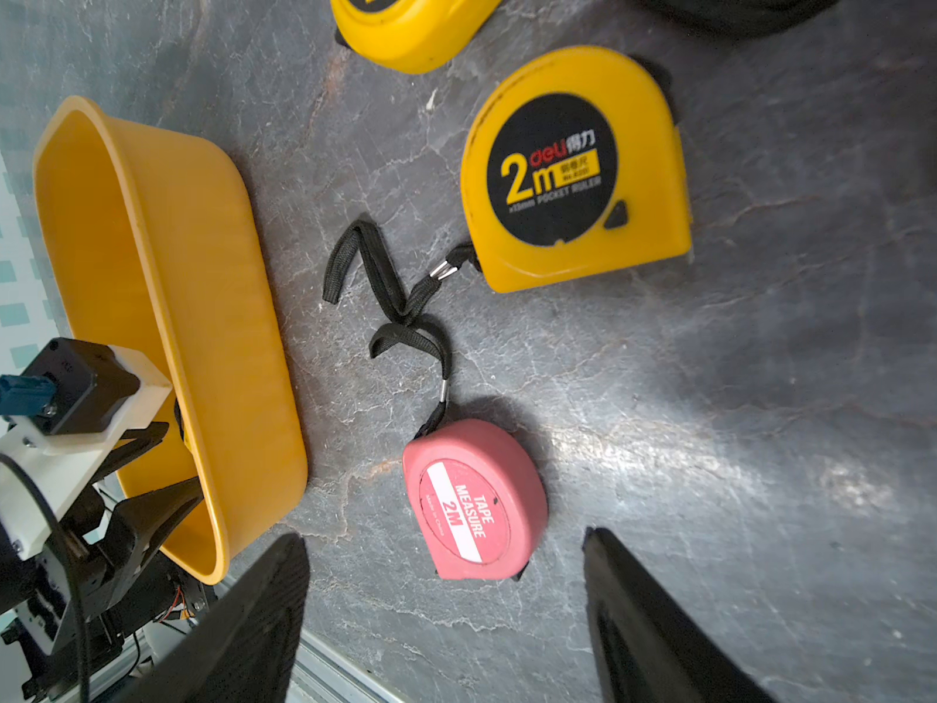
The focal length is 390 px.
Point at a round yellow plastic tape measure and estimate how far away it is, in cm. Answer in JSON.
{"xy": [573, 164], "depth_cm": 10.1}
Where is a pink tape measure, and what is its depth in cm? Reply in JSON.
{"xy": [475, 487], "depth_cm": 15.3}
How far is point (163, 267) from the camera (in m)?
0.180
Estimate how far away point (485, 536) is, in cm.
15.6
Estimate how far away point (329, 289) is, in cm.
20.0
